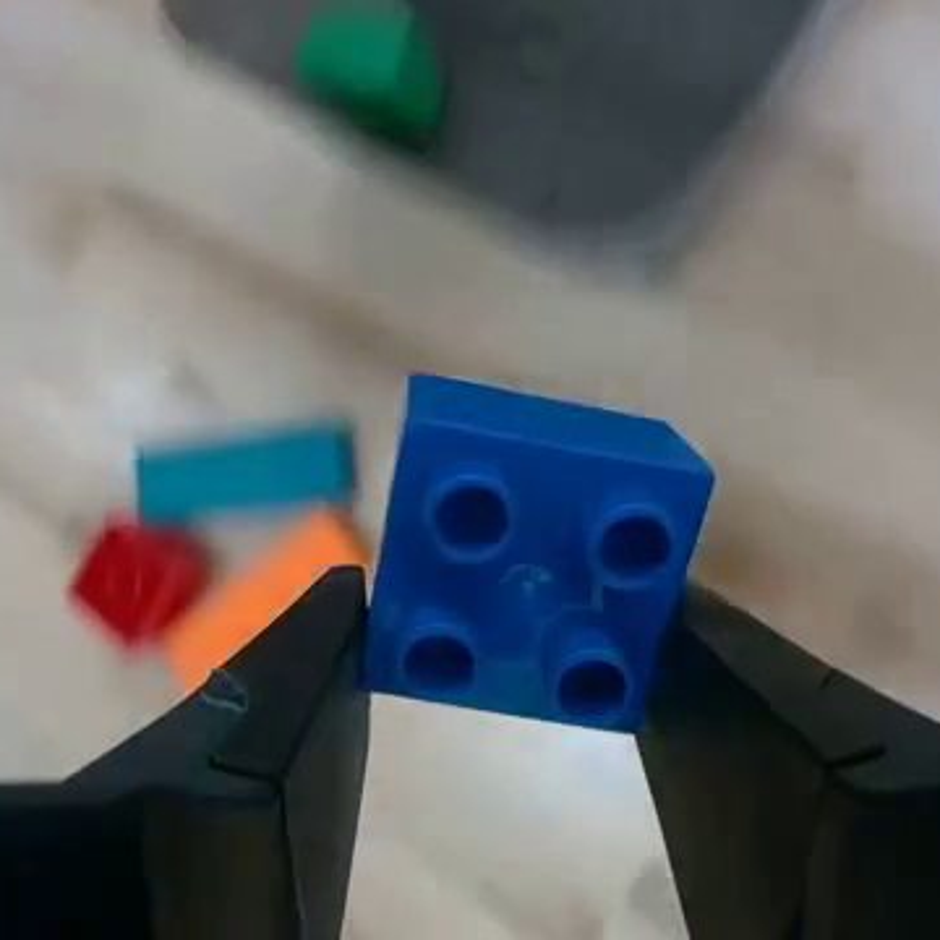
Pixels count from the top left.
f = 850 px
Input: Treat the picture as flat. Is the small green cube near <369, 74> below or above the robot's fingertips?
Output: Above.
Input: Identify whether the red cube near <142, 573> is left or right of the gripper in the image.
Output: Left.
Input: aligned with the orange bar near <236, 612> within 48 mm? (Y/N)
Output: N.
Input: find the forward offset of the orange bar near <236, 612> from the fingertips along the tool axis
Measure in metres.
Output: ~0.134 m.
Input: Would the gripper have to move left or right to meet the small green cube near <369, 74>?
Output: Left.
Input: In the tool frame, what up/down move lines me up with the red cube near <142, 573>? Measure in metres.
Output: Down 0.069 m.
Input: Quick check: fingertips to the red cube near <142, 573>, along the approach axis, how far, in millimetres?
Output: ~143 mm.
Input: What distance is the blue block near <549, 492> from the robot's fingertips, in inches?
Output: ~1.2 in.
